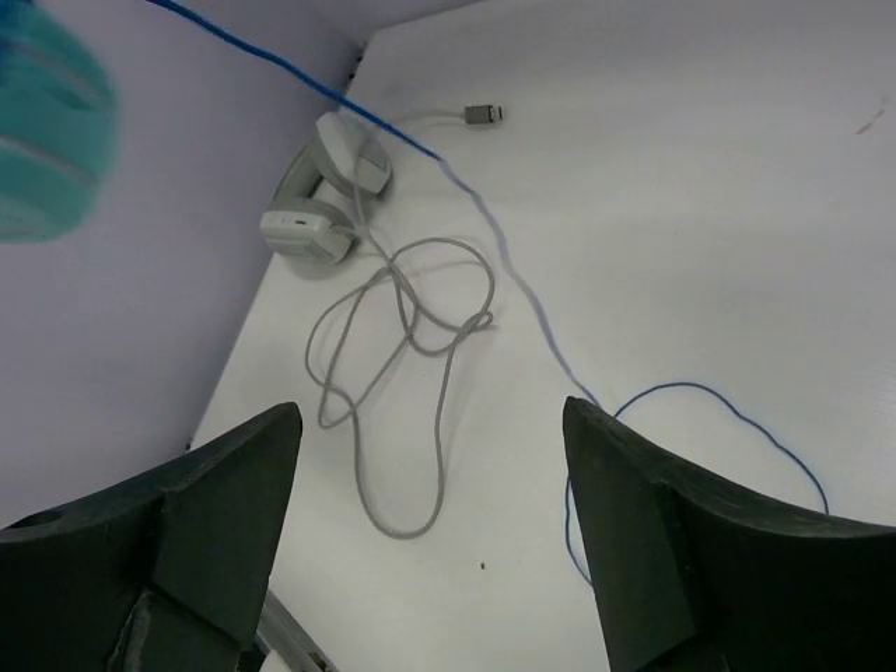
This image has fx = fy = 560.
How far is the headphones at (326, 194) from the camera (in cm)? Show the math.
Actual size ≈ 16.3 cm
Edge pixels: (290, 257), (364, 130)
Size in the image = √((364 - 290)² + (257 - 130)²) = 147 px
Depth = focal length × actual size / size in the image = 560 × 16.3 / 147 = 62.1 cm
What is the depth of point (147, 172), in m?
0.708
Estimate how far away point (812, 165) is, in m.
0.351
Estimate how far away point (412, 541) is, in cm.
45.9
